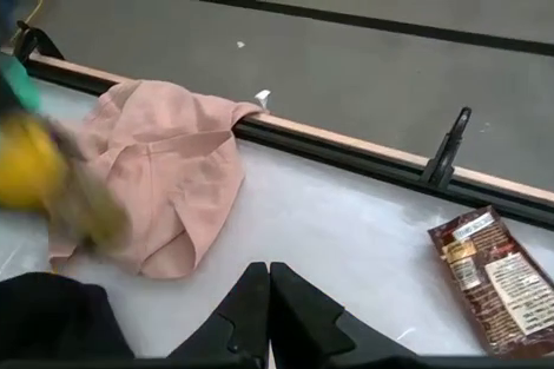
To group a napkin with the black clamp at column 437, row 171, which side of the photo, left or right, should it be placed on?
=> right
When adding a border on one side to centre the black clamp, which side gets the border, right or left?
=> right
If the gripper must move away from the brown printed packet at column 527, row 320, should it shift right or left in this view?
=> left
Sweeping upward from the bottom border of the picture, would the brown printed packet at column 527, row 320 be reached before the black clamp?
=> yes
